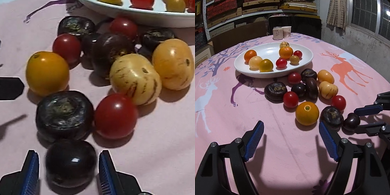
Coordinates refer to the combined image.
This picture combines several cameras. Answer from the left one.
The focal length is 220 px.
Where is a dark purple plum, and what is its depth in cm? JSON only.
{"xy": [71, 162], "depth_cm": 12.1}
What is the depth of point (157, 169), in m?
0.13
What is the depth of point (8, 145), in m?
0.16
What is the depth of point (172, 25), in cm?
20.8
